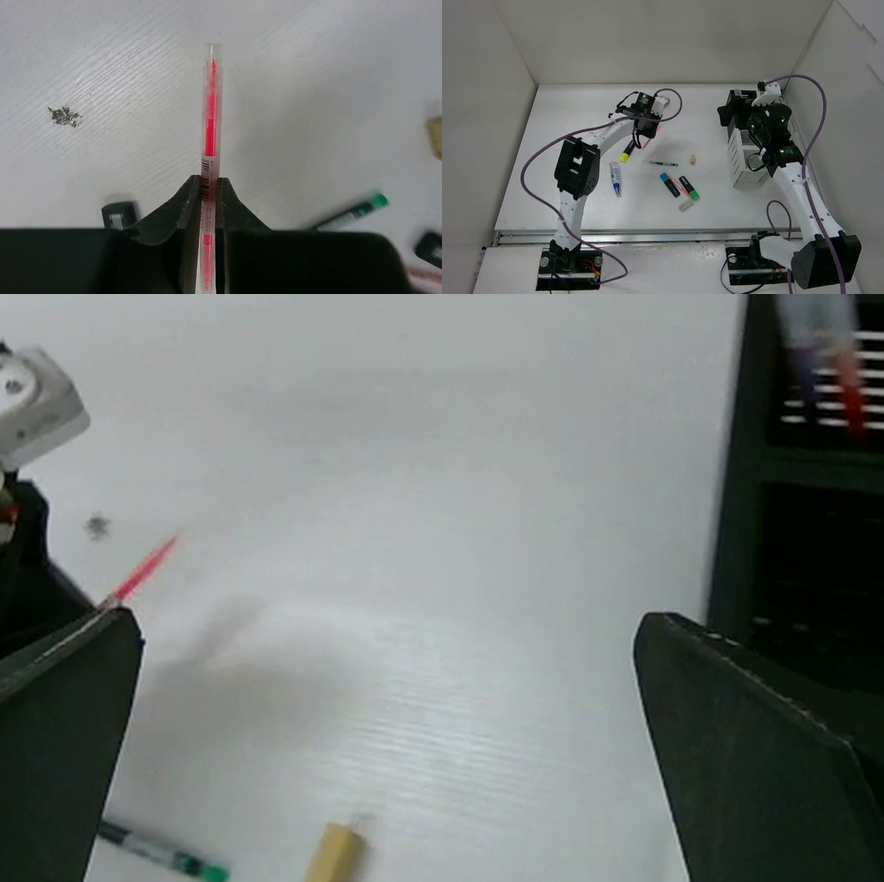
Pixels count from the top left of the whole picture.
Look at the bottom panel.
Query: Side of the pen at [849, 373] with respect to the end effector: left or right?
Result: Measured against the claw, the pen at [849, 373] lies right.
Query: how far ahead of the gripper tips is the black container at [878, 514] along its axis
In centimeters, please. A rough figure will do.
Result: Measured along the approach axis, the fingertips are short of the black container at [878, 514] by 12 centimeters.
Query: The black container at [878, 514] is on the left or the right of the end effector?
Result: From the hand's current position, the black container at [878, 514] is to the right.
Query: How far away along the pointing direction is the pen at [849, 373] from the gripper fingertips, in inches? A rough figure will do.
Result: The gripper's remaining advance to be level with the pen at [849, 373] is 8 inches.
